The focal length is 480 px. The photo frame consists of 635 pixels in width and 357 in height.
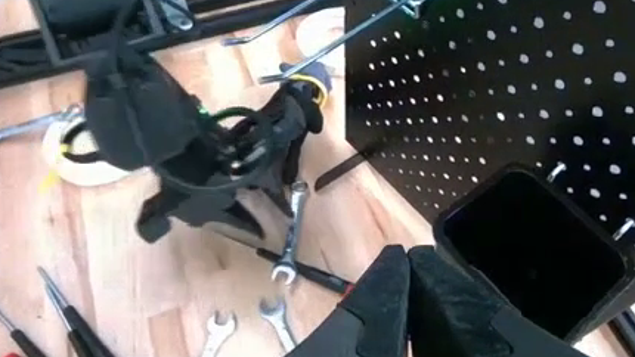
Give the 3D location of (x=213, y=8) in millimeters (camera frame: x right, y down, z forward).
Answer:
(-146, -244, 701)

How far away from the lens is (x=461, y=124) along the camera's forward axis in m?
0.345

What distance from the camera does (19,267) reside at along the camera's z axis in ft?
1.644

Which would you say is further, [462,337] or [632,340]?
[632,340]

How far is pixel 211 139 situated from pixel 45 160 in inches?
11.17

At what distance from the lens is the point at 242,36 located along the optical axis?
2.220ft

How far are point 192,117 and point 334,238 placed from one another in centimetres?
20.0

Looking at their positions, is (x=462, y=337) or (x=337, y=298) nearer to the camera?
(x=462, y=337)

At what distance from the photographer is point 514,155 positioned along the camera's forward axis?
1.027 feet

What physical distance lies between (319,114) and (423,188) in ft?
0.502

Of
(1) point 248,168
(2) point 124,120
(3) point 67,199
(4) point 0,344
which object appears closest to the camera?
(2) point 124,120

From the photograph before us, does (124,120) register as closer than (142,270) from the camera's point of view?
Yes

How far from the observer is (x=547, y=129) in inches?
10.87

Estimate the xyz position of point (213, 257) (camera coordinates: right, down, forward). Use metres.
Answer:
(-0.104, 0.080, 0.496)

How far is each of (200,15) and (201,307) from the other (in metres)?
0.423

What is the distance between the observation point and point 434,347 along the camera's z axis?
0.252ft

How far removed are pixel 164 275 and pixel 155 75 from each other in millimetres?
236

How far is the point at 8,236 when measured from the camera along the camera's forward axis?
0.522 meters

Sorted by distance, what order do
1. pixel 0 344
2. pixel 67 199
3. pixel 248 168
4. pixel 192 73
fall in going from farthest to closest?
pixel 192 73, pixel 67 199, pixel 0 344, pixel 248 168

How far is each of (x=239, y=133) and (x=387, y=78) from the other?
14.1 centimetres

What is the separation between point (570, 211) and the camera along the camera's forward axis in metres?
0.275

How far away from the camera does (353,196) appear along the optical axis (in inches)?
20.66

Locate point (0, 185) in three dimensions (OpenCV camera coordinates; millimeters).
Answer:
(-345, 7, 557)
